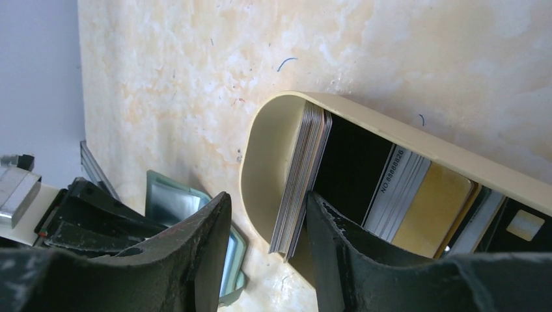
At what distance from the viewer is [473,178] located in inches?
3.60

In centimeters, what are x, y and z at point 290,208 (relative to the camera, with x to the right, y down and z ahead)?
(0.8, 2.8, 15.5)

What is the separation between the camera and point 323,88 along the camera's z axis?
0.19 metres

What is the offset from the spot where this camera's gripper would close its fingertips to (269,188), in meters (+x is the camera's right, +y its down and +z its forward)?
(-0.001, 0.002, 0.058)

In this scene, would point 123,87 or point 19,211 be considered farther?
point 123,87

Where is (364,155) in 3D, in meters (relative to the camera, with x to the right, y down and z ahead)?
(0.049, -0.001, 0.154)

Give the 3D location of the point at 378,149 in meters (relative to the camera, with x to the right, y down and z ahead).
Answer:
(0.054, -0.004, 0.149)

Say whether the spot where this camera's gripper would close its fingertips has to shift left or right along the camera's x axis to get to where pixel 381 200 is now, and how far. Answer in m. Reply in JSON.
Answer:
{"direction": "right", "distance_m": 0.060}

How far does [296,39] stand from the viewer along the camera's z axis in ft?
0.66

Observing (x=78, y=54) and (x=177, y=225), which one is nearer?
(x=177, y=225)

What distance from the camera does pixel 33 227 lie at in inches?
10.43

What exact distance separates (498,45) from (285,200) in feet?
0.40

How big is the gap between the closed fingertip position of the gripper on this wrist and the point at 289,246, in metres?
0.04

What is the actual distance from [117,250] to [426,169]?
0.29 metres

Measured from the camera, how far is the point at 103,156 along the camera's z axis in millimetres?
646

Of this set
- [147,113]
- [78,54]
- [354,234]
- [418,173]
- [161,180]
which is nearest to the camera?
[354,234]

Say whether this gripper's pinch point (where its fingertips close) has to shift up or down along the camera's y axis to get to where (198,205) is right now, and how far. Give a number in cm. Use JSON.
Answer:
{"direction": "down", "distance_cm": 3.3}

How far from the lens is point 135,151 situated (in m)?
0.48

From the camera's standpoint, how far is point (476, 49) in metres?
0.13

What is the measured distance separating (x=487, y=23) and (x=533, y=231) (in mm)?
90

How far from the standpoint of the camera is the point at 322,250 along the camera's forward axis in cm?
10.0

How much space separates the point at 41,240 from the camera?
0.864 feet

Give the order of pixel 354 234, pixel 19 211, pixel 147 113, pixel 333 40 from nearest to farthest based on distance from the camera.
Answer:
1. pixel 354 234
2. pixel 333 40
3. pixel 19 211
4. pixel 147 113

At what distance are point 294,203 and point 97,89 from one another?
0.63 m

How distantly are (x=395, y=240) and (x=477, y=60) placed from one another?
0.308ft

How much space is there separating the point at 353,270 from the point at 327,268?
30mm

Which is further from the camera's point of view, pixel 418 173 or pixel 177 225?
pixel 418 173
